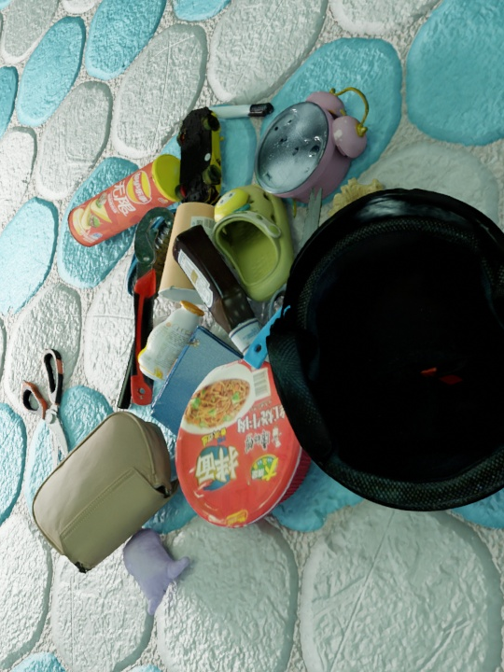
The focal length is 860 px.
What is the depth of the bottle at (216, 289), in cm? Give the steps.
Edge pixels: (183, 230), (252, 342)
True size across the view ≈ 15.7 cm
Size in pixels = √((252 - 183)² + (342 - 230)²) = 132 px
Depth = focal length × true size / size in pixels = 860 × 15.7 / 132 = 102.3 cm
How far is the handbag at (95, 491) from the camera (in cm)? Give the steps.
Edge pixels: (47, 540), (163, 434)
True size across the view ≈ 20.5 cm
Size in pixels = √((163 - 47)² + (540 - 434)²) = 157 px
Depth = focal length × true size / size in pixels = 860 × 20.5 / 157 = 112.3 cm
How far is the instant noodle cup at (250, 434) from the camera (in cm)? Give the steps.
Edge pixels: (205, 377), (265, 516)
True size across the view ≈ 17.3 cm
Size in pixels = √((265 - 205)² + (516 - 377)²) = 151 px
Depth = focal length × true size / size in pixels = 860 × 17.3 / 151 = 98.5 cm
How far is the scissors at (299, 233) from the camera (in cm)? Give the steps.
Edge pixels: (288, 199), (269, 320)
True size across the view ≈ 14.0 cm
Size in pixels = √((288 - 269)² + (320 - 199)²) = 122 px
Depth = focal length × true size / size in pixels = 860 × 14.0 / 122 = 98.7 cm
